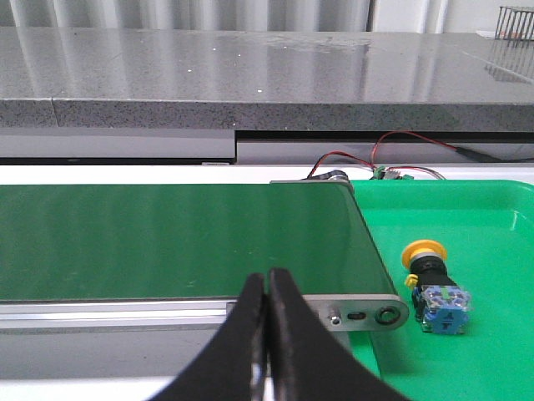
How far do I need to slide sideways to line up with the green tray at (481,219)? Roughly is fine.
My estimate is 24 cm to the right.
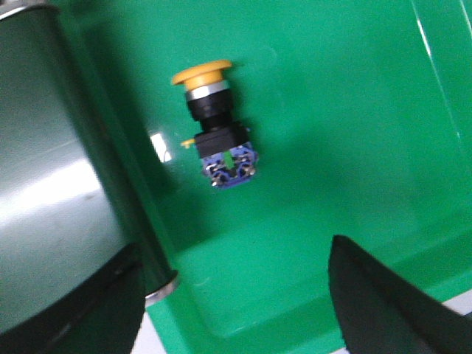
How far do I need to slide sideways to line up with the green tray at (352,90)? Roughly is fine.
My estimate is 8 cm to the right.
